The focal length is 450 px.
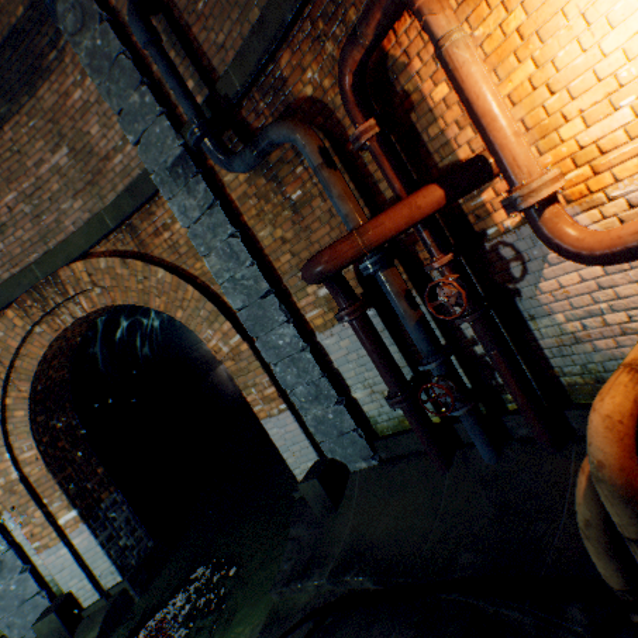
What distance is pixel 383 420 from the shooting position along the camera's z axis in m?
5.33

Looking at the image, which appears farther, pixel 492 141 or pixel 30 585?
pixel 30 585

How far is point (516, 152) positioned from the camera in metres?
2.54

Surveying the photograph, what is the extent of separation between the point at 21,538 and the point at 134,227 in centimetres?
488

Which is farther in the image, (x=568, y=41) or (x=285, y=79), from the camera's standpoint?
(x=285, y=79)

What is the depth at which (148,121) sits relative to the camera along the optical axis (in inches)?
207

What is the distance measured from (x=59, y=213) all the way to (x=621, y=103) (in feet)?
21.8

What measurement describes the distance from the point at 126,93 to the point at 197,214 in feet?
5.12

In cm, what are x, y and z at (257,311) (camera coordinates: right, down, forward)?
(-71, -10, 546)

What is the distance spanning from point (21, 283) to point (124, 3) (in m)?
3.92

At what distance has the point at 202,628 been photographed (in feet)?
18.9

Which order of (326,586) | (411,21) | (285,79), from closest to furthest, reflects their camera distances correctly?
(411,21) < (285,79) < (326,586)

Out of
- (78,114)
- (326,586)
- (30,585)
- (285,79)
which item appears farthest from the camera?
(30,585)

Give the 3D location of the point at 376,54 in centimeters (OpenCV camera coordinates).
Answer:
(46, -207, 342)

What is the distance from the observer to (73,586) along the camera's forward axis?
703 cm

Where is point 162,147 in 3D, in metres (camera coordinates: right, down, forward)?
(-1.76, -1.98, 5.28)

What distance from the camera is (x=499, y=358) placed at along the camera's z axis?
3555mm

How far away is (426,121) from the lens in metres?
3.38

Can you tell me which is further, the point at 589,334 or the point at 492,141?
the point at 589,334

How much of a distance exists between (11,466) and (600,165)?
8038 millimetres

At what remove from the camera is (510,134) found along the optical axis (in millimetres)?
2530

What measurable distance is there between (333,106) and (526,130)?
1.81 metres

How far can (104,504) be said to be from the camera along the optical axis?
7.59 meters
